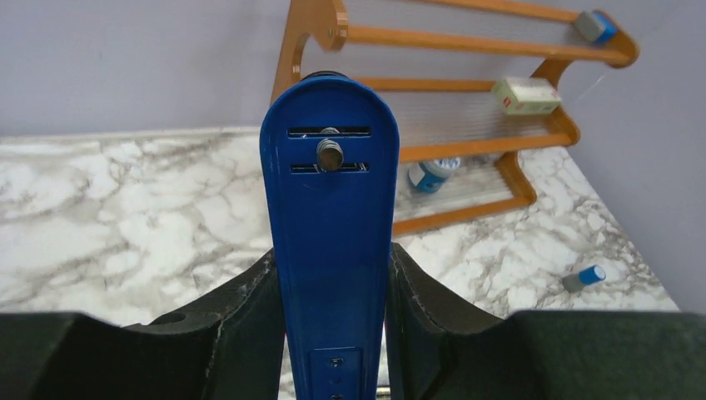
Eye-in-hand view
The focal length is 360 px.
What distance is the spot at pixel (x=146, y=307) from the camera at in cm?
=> ~41.1 cm
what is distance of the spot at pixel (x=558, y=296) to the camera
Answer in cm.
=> ~63.2 cm
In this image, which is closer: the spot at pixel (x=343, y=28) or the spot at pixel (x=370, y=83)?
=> the spot at pixel (x=343, y=28)
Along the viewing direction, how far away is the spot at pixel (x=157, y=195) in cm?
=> ~48.3 cm
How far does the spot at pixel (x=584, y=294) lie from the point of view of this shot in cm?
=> ~65.6 cm
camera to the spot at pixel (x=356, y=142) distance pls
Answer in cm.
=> ~9.6 cm
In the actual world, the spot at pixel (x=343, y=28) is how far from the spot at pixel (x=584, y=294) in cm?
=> ~63.9 cm
